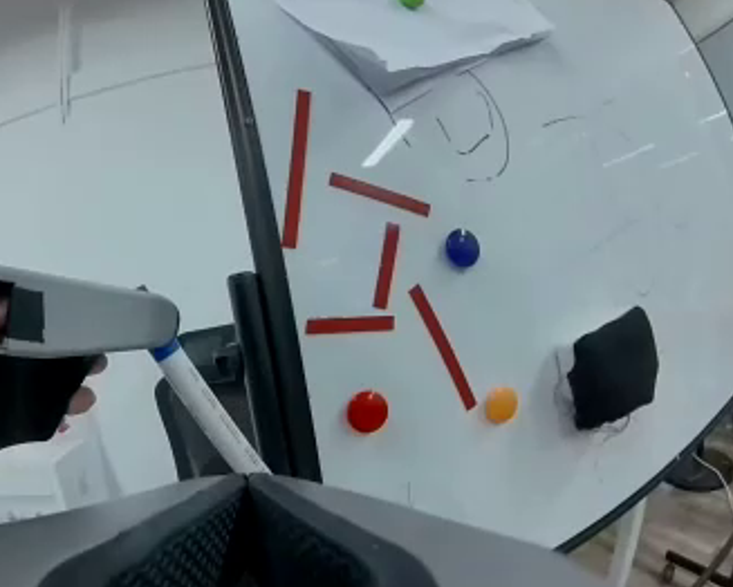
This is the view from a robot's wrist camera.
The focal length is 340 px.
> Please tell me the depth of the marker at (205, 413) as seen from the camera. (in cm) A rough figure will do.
14
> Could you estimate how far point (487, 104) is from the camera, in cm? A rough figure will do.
31
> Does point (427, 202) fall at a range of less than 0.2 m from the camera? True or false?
false
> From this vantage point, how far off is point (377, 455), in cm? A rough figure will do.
24
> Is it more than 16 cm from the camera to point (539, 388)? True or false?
true
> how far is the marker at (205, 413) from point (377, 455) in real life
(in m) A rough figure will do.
0.14
